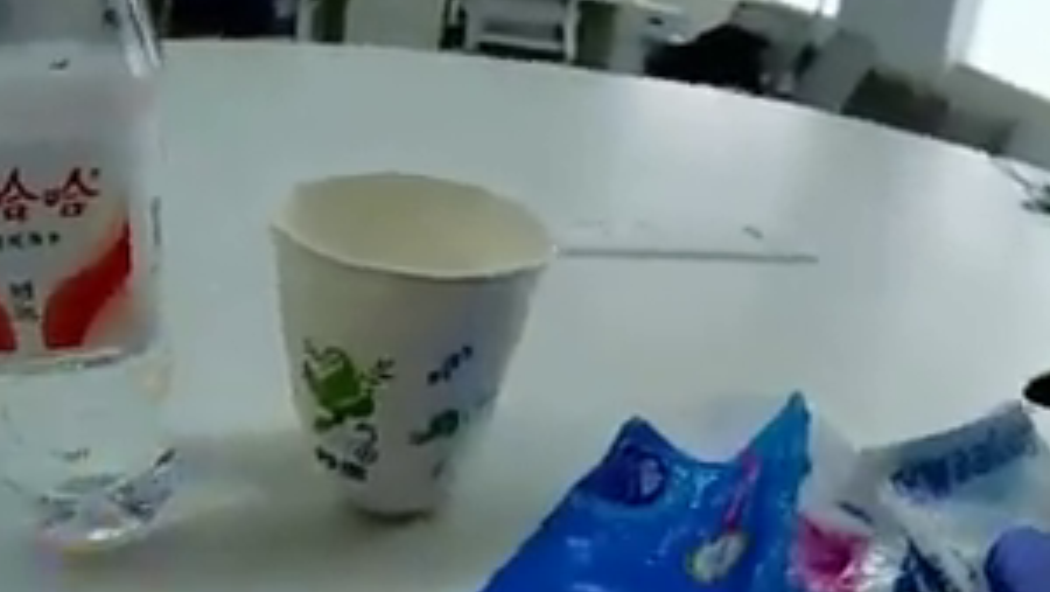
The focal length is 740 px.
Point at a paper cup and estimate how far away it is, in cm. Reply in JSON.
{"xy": [411, 274], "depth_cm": 15.7}
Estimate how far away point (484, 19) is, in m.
2.952
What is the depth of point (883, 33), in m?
2.687
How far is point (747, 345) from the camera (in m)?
0.340
